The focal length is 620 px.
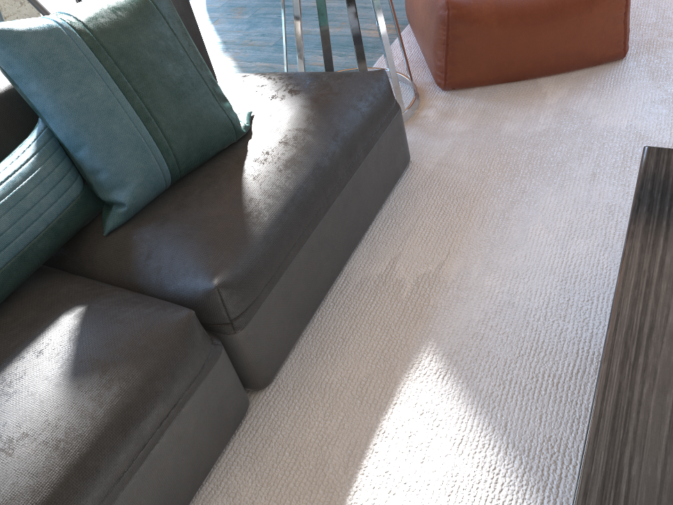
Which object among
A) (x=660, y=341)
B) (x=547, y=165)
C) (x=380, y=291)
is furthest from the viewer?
(x=547, y=165)

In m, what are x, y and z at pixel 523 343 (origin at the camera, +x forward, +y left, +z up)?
(1.47, -0.45, -0.22)

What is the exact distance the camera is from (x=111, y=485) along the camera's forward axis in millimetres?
1081

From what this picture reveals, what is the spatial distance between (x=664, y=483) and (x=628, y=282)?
1.33 feet

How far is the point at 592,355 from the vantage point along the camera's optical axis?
55.9 inches

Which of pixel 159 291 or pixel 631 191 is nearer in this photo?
pixel 159 291

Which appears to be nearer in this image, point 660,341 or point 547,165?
point 660,341

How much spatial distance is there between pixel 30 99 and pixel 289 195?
613 millimetres

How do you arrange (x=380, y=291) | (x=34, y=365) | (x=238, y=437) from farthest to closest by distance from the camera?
(x=380, y=291)
(x=238, y=437)
(x=34, y=365)

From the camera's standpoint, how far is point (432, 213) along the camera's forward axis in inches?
74.8

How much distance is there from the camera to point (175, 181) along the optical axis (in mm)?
1509

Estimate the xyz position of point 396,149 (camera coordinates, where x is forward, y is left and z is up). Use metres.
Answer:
(1.98, -0.19, 0.33)

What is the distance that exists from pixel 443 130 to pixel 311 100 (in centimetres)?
67

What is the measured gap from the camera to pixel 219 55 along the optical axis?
3.09 m

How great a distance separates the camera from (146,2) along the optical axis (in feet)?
4.92

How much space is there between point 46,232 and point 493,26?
1.73m

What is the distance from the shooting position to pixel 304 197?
1.53m

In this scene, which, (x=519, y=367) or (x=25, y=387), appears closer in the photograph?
(x=25, y=387)

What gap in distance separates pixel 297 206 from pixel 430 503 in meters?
0.72

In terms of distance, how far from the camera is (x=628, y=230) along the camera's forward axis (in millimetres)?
1274

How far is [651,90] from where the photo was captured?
2233mm

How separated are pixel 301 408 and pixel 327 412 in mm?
66

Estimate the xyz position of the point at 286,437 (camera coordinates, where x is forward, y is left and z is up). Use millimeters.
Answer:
(1392, 112, -417)
